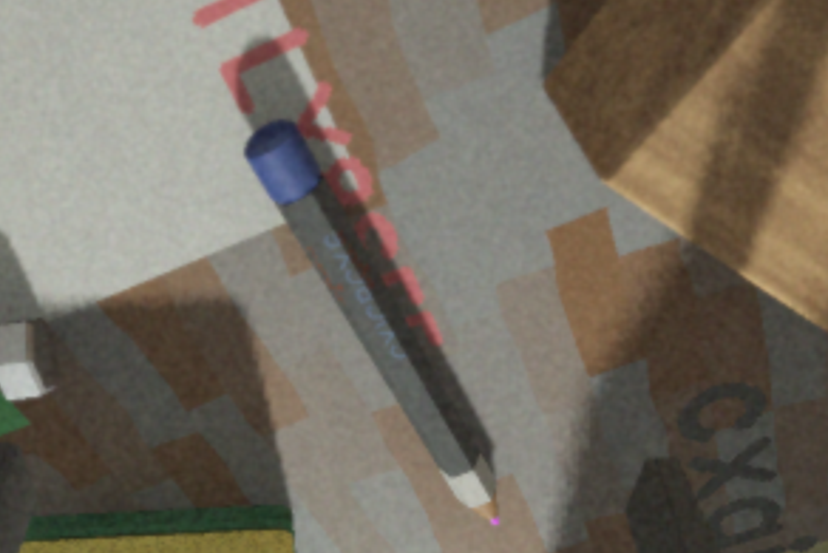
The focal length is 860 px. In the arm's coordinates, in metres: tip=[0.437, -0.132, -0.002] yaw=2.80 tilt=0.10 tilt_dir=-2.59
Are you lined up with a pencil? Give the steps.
Pencil: at (370, 307)
Spot straight below the gripper: (325, 365)
Gap right in the picture ≈ 0.007 m
Gap up in the picture ≈ 0.018 m
Picture right, in the arm's axes = (cos(yaw), sin(yaw)) = (cos(2.80), sin(2.80)) = (-0.942, 0.335)
Picture up, in the arm's axes = (-sin(yaw), cos(yaw)) = (-0.335, -0.942)
Move = gap right * picture right + gap up * picture up = 0.007 * (-0.942, 0.335) + 0.018 * (-0.335, -0.942) = (-0.013, -0.015) m
Target = tip + move = (0.437, -0.132) + (-0.013, -0.015) = (0.424, -0.147) m
Length of the move = sqrt((-0.013)^2 + (-0.015)^2) = 0.01985 m
Lined up (within 0.02 m)? 0.01985 < 0.02, so yes
